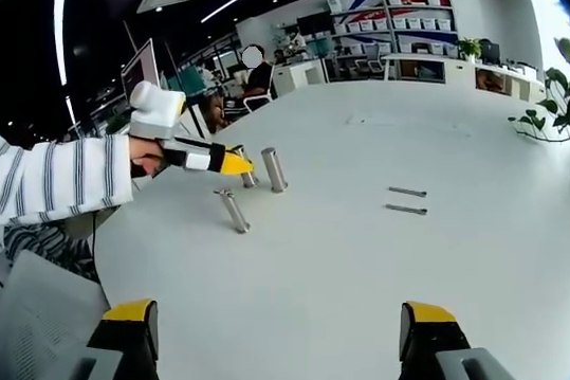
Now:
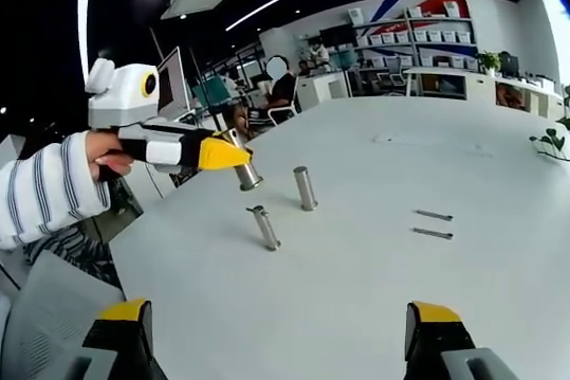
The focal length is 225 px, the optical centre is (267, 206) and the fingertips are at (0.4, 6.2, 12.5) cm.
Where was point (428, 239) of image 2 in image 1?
[401, 216]
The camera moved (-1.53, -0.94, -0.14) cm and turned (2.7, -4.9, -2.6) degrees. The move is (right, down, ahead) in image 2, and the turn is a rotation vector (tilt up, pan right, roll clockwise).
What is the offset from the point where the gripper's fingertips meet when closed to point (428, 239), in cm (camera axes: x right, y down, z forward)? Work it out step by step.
In image 1: (401, 216)
Lens distortion: too large to triangulate
Depth by eye ≈ 21.1 cm
Right of the camera ≈ 18.7 cm
Down from the camera ≈ 3.8 cm
From the fingertips = (right, down, depth) − fingertips = (18.7, 3.8, 21.1) − (0.4, 6.2, 12.5) = (18.3, -2.4, 8.6) cm
Between the fingers? no
